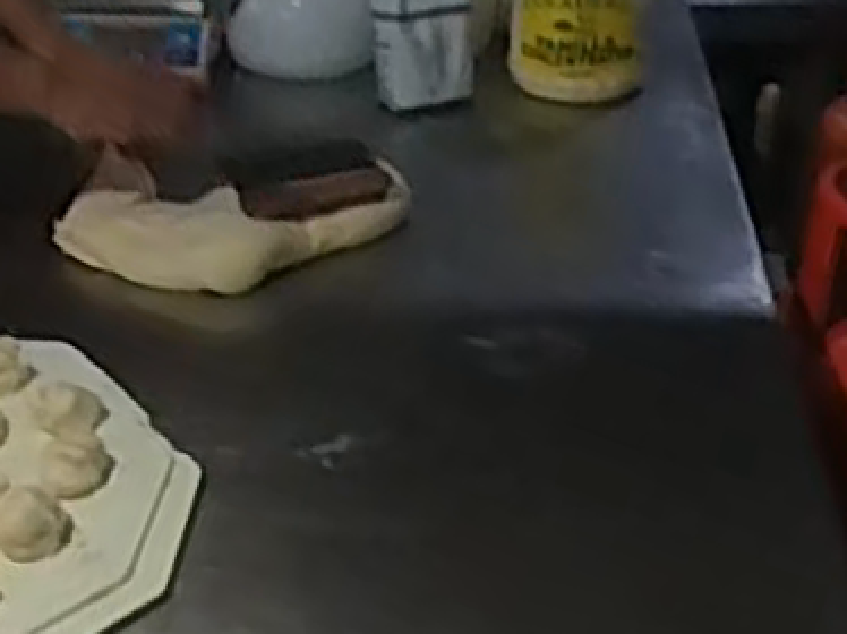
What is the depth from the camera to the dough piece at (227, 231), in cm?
127.5
